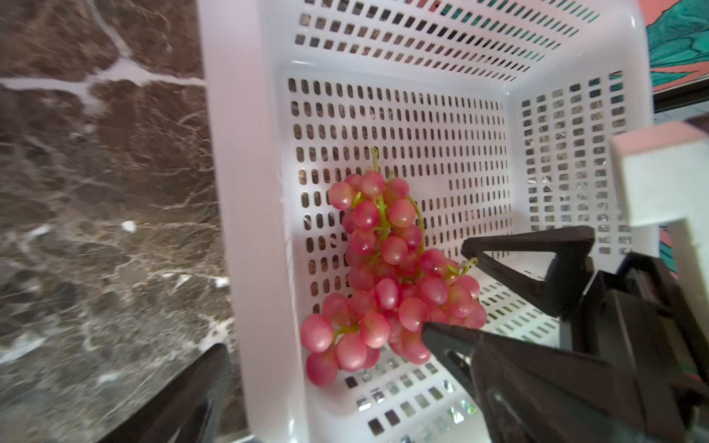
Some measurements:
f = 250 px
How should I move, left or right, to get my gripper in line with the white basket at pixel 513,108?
Right

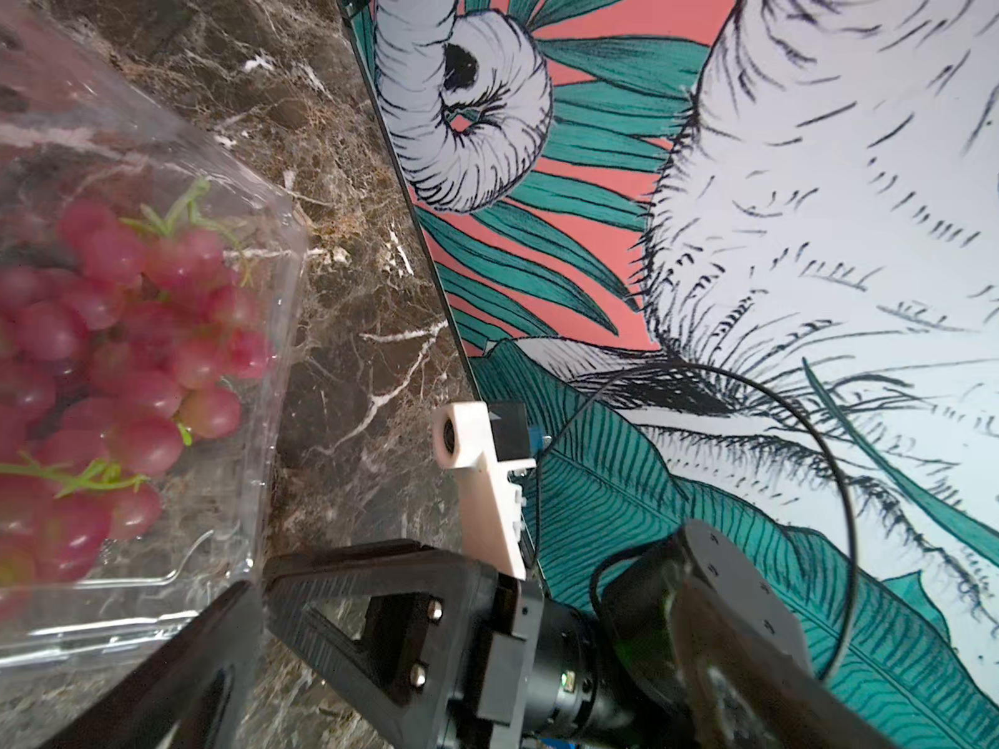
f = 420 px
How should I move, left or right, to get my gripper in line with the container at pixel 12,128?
Left

